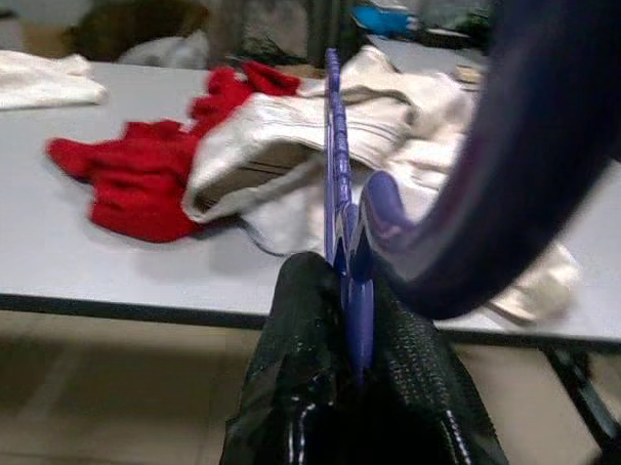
Which one's further back, the surface at (129, 195) or the surface at (4, 88)? -> the surface at (4, 88)
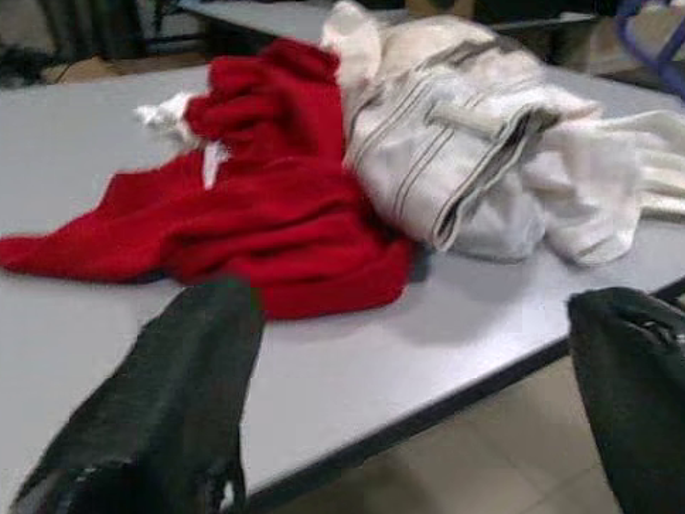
Which one's further back, the surface at (471, 272) or the surface at (614, 449)? -> the surface at (471, 272)
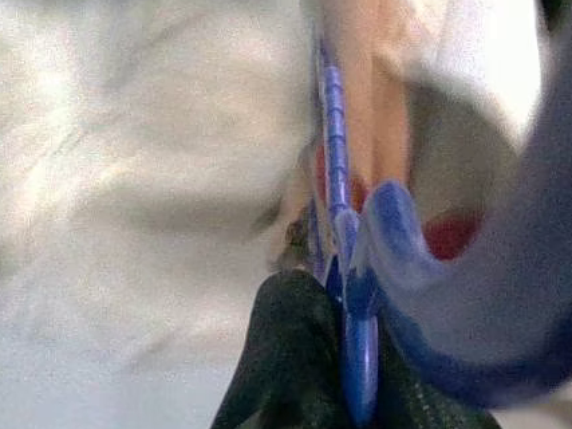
Which one's further back, the surface at (464, 424) or the surface at (275, 282)? -> the surface at (275, 282)
